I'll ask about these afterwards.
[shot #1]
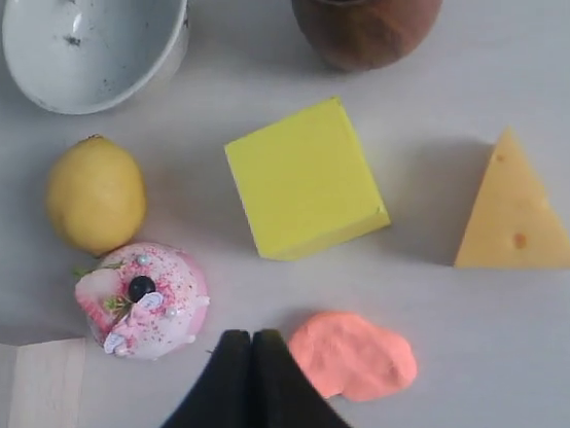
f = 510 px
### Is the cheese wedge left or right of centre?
right

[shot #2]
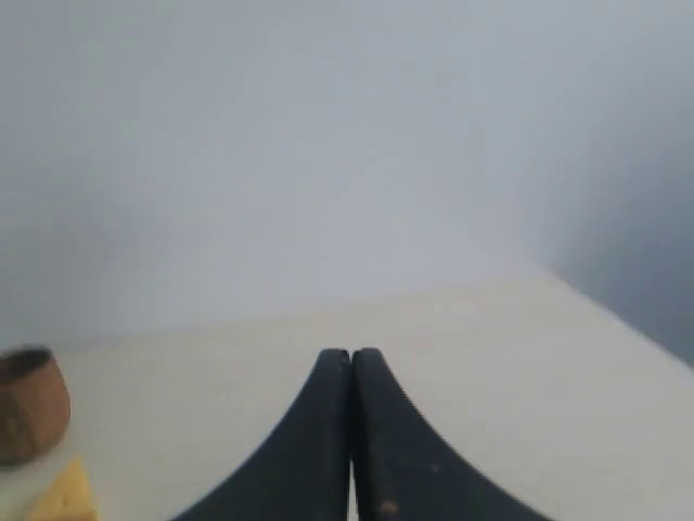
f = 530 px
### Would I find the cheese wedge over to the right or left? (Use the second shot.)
left

